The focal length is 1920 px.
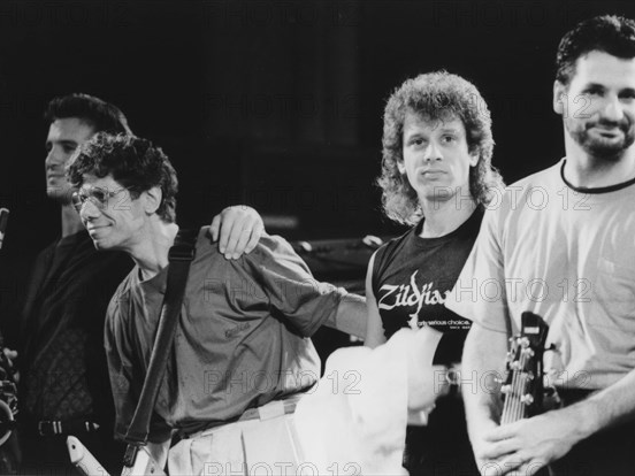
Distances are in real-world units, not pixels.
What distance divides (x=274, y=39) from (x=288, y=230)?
0.86 metres

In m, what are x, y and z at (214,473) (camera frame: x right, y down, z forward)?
(-0.39, 0.90, 7.29)

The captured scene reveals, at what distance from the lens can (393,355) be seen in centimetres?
697

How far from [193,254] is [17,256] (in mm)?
1224

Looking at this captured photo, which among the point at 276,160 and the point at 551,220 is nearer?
the point at 551,220

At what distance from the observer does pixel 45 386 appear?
8140 mm

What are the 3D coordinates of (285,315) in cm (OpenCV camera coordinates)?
(-12, 30, 736)

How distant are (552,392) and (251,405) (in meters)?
1.42

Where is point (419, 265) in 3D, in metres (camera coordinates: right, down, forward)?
(0.37, 0.10, 6.93)

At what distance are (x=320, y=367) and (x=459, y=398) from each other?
2.77 ft

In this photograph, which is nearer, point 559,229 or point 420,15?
point 559,229

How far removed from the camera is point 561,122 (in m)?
6.72

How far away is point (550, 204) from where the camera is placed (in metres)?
6.55

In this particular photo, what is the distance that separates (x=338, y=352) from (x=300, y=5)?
1514mm

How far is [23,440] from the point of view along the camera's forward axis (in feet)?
26.8

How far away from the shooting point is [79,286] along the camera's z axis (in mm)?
8109

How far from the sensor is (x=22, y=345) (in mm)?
8265

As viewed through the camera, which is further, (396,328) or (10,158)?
(10,158)

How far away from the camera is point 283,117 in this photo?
309 inches

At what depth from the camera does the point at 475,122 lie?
274 inches

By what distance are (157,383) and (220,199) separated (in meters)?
0.90
